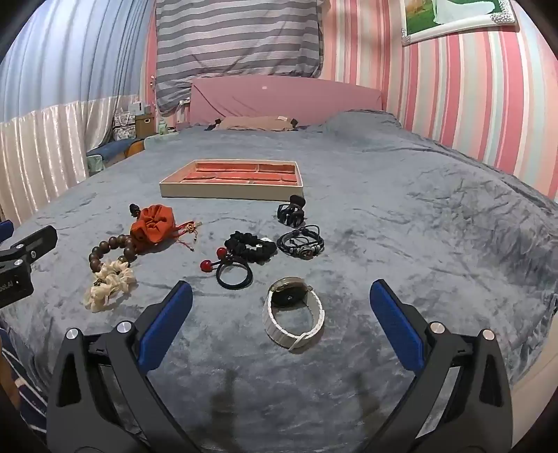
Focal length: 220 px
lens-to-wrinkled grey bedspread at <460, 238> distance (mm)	339
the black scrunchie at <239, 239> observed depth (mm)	313
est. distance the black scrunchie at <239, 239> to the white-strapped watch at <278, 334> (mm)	167
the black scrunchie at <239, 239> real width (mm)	67
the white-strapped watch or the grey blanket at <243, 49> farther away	grey blanket
